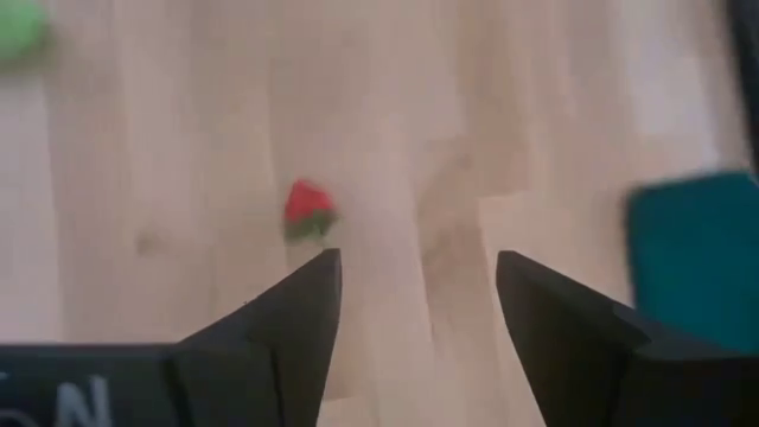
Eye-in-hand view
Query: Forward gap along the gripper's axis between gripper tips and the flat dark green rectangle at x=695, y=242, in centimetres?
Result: Looks like 17.5 cm.
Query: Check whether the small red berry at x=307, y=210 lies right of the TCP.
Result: no
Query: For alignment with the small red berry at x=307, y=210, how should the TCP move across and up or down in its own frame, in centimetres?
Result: In the gripper frame, pointing the fingers straight at the small red berry at x=307, y=210 calls for a shift of 6.1 cm to the left and 3.7 cm down.
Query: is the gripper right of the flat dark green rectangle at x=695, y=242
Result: no
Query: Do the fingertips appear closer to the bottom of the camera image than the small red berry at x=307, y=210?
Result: Yes.
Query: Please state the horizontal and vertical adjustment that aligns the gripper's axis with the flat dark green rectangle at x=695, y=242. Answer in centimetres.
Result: Shift 23.4 cm to the right and 7.0 cm down.
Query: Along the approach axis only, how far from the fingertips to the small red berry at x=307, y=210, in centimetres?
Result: Roughly 15.7 cm.
